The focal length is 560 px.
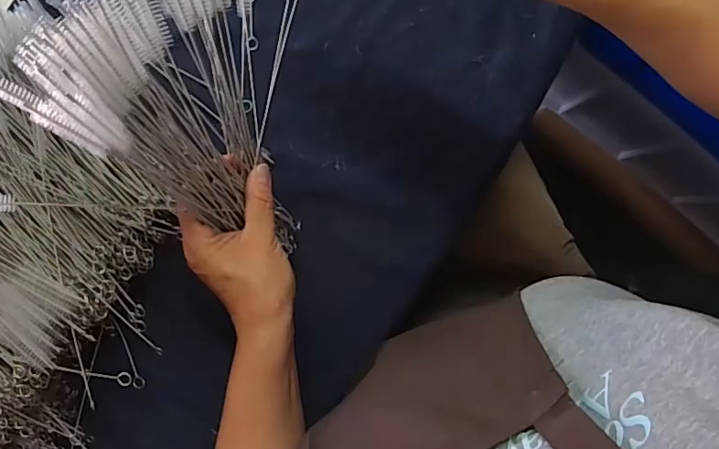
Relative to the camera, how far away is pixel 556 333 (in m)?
0.285

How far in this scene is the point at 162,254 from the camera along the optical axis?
0.449 meters

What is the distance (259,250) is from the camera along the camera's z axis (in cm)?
37.0

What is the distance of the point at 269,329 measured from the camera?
363 mm

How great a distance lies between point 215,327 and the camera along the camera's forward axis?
1.495 ft

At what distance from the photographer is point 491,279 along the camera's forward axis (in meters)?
0.477

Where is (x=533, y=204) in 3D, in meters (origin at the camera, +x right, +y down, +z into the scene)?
(0.172, -0.018, 0.539)

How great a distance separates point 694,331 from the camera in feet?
0.717

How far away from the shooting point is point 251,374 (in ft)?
1.204

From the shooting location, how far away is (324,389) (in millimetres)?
467
